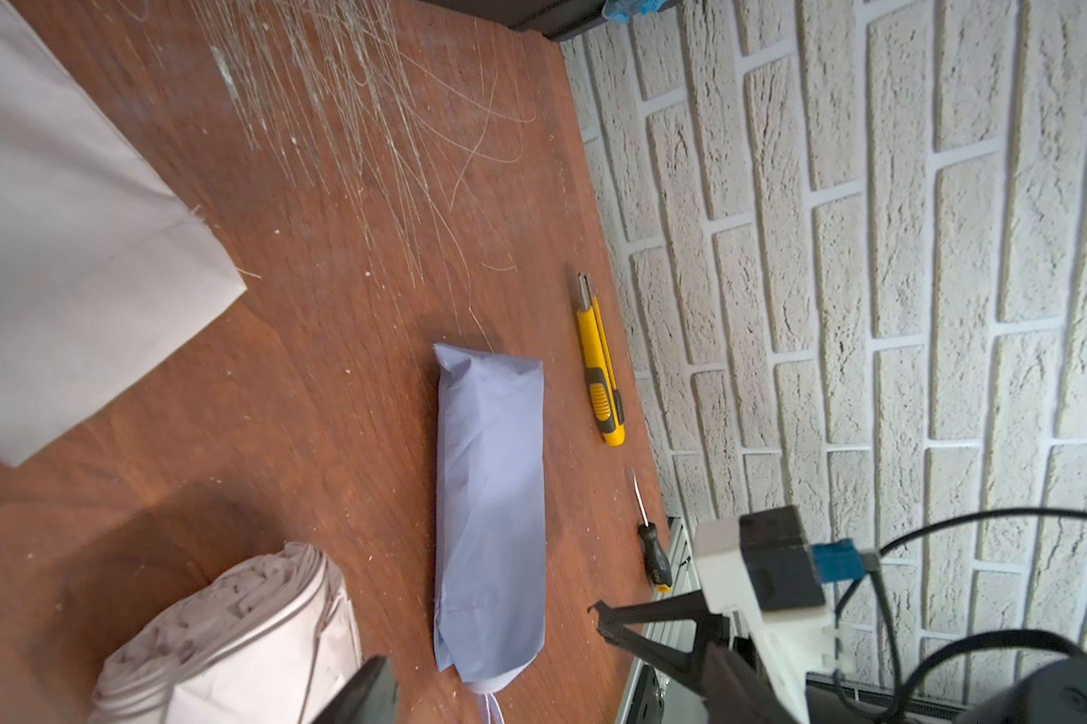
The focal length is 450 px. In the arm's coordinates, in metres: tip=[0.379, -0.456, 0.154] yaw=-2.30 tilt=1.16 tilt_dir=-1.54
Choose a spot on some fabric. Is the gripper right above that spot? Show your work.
Fabric: pixel (209, 692)
Spot straight below the gripper: (312, 619)
Error right in the image ≈ -0.025 m
Error up in the image ≈ -0.013 m
Image right, in the arm's axes = (cos(yaw), sin(yaw)) = (cos(-2.30), sin(-2.30)) = (-0.666, -0.746)
Image up, in the arm's axes = (-sin(yaw), cos(yaw)) = (0.746, -0.666)
Move = error right × image right + error up × image up = -0.025 × (-0.666, -0.746) + (-0.013) × (0.746, -0.666) = (0.007, 0.027) m
Target = tip + move = (0.379, -0.456) + (0.007, 0.027) = (0.386, -0.429) m
Length of the move = √(0.007² + 0.027²) = 0.028 m
Lined up (within 0.02 m)? 0.028 ≥ 0.02, so no
